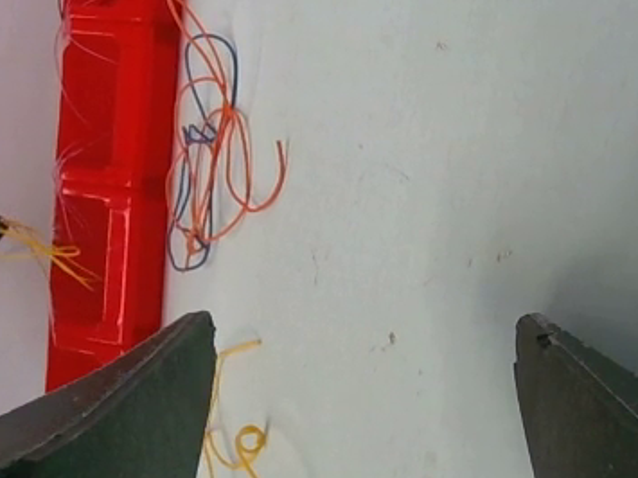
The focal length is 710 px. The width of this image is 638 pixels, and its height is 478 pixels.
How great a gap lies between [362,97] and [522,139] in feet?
0.297

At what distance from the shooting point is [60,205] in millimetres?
597

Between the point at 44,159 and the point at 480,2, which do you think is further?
the point at 44,159

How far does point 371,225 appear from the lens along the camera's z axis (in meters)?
0.228

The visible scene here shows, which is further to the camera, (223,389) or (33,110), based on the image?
(33,110)

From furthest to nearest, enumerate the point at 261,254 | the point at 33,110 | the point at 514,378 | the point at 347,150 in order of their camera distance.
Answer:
the point at 33,110, the point at 261,254, the point at 347,150, the point at 514,378

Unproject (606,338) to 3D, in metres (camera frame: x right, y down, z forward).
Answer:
(0.055, 0.019, 0.131)

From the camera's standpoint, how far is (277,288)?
31.1 centimetres

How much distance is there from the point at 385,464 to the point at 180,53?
40.9 centimetres

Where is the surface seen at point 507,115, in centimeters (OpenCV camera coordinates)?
(4.5, -2.9, 16.3)

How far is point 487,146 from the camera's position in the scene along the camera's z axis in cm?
17.0

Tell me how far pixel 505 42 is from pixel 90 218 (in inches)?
18.42

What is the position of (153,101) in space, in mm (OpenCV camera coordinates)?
(-123, -103, 536)

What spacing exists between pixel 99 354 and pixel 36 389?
305 millimetres

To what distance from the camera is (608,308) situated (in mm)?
131

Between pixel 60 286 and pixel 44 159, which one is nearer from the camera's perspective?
pixel 60 286

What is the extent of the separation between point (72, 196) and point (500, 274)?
481 millimetres

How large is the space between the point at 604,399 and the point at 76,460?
6.7 cm

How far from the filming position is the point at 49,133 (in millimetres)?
748

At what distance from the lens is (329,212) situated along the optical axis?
260 millimetres

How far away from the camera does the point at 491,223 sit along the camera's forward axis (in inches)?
6.59

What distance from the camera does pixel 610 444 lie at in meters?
0.089

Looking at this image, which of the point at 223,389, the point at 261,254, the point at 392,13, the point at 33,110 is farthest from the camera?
the point at 33,110
